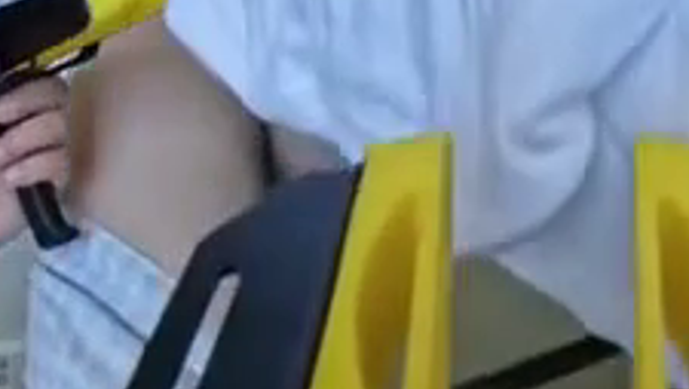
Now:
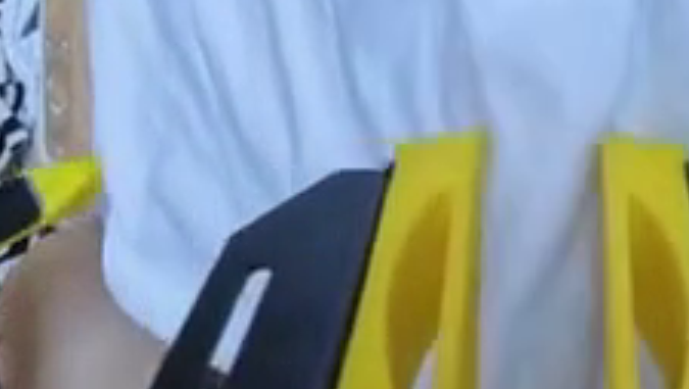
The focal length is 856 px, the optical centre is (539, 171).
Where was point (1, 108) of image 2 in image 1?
out of view
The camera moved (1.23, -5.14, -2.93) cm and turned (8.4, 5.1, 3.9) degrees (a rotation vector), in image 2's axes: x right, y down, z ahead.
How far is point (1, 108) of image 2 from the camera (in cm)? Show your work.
In image 1: out of view, so can't triangulate
Depth by eye ≈ 65.8 cm
